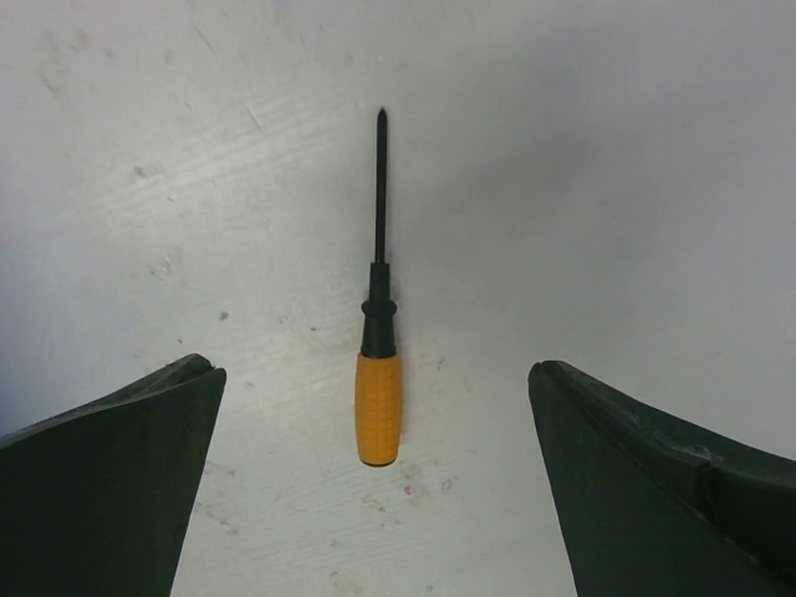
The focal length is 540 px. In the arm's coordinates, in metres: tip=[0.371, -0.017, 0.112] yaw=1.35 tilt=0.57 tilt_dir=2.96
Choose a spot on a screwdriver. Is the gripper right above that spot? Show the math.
Screwdriver: pixel (379, 412)
Going straight down, the gripper lands at: (381, 274)
Offset right in the picture ≈ -0.001 m
Offset up in the picture ≈ -0.062 m
Picture right, in the arm's axes = (cos(yaw), sin(yaw)) = (cos(1.35), sin(1.35)) = (0.219, 0.976)
Picture up, in the arm's axes = (-sin(yaw), cos(yaw)) = (-0.976, 0.219)
Move = offset right × picture right + offset up × picture up = -0.001 × (0.219, 0.976) + (-0.062) × (-0.976, 0.219) = (0.060, -0.015) m
New position = tip + move = (0.371, -0.017) + (0.060, -0.015) = (0.431, -0.032) m
Distance to move = √(0.060² + (-0.015)²) = 0.062 m
Lined up (within 0.02 m)? 0.062 ≥ 0.02, so no
